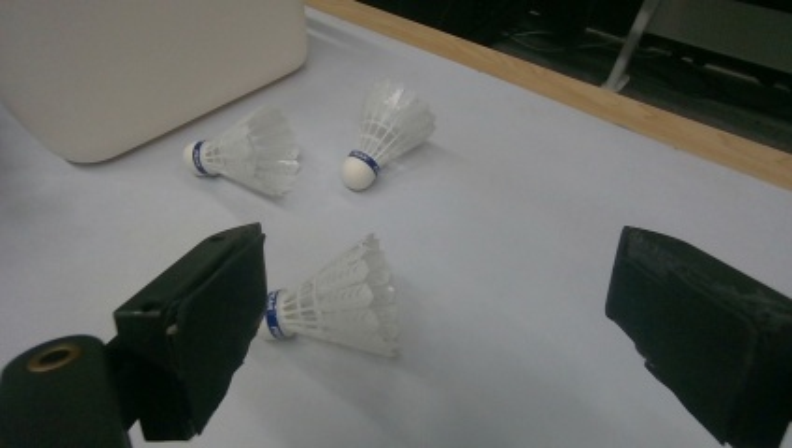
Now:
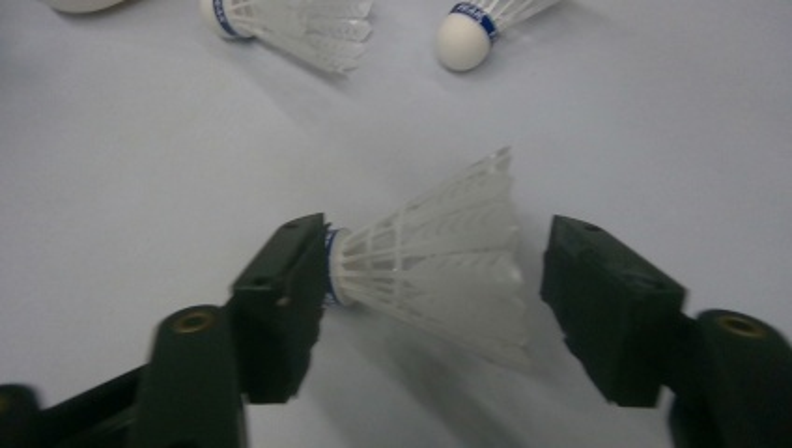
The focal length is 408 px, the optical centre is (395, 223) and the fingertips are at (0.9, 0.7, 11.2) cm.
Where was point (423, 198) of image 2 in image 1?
[328, 265]
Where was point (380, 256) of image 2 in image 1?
[304, 299]
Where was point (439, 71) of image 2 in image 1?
[345, 191]
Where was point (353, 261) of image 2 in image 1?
[289, 305]
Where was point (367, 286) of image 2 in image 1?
[298, 319]
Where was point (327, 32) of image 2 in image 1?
[270, 169]
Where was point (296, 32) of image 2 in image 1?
[249, 172]
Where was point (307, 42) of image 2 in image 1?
[256, 176]
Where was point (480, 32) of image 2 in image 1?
[367, 167]
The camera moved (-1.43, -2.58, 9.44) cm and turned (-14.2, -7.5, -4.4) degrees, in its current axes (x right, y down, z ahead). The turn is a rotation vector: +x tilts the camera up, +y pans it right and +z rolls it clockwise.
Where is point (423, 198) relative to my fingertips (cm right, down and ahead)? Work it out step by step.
Same point in image 1: (328, 265)
Lens distortion: small
Corrected for the turn = (328, 265) rotated by (14.2, 7.5, 4.4) degrees = (383, 160)
Disparity in x = 383 − 423 = -40 px
Pixels from centre = 383 − 395 = -12 px
Depth = (focal length × move right − pixels from centre × move ahead) ÷ disparity = (408 × (-1.43) − (-12) × 9.44) ÷ (-40) = (-583.44 − (-113.28)) ÷ (-40) = -470.16 ÷ (-40) = 11.8 cm
Right of the camera = (x − centre x) × depth ÷ focal length = (423 − 395) × 11.8 ÷ 408 = 0.8 cm
Down from the camera = (y − centre y) × depth ÷ focal length = (198 − 223) × 11.8 ÷ 408 = -0.7 cm
From the fingertips = (right, down, depth) − fingertips = (0.8, -0.7, 11.8) − (0.9, 0.7, 11.2) = (-0.1, -1.4, 0.6) cm
Would the fingertips close on that exact spot? maybe
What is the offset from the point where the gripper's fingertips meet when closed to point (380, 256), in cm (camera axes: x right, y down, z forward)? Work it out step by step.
Same point in image 1: (304, 299)
Lens distortion: small
Corrected for the turn = (304, 299) rotated by (14.2, 7.5, 4.4) degrees = (358, 192)
Disparity in y = 192 − 256 = -64 px
Pixels from centre = 192 − 223 = -31 px
Depth = (focal length × move down − pixels from centre × move ahead) ÷ disparity = (408 × (-2.58) − (-31) × 9.44) ÷ (-64) = (-1052.64 − (-292.64)) ÷ (-64) = -760 ÷ (-64) = 11.9 cm
Right of the camera = (x − centre x) × depth ÷ focal length = (380 − 395) × 11.9 ÷ 408 = -0.4 cm
Down from the camera = (y − centre y) × depth ÷ focal length = (256 − 223) × 11.9 ÷ 408 = 1.0 cm
From the fingertips = (right, down, depth) − fingertips = (-0.4, 1.0, 11.9) − (0.9, 0.7, 11.2) = (-1.3, 0.3, 0.7) cm
Would the fingertips close on that exact spot? yes
